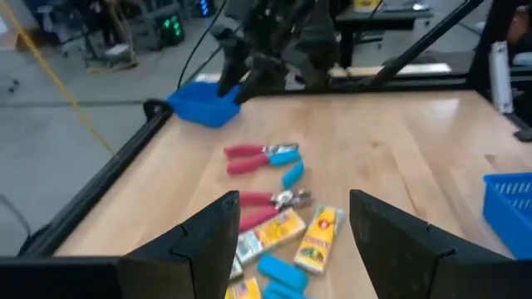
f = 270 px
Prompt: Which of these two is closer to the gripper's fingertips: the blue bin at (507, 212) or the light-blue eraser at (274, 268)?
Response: the light-blue eraser

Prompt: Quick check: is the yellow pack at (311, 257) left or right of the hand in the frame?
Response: right

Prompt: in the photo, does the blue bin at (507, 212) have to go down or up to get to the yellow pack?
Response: down

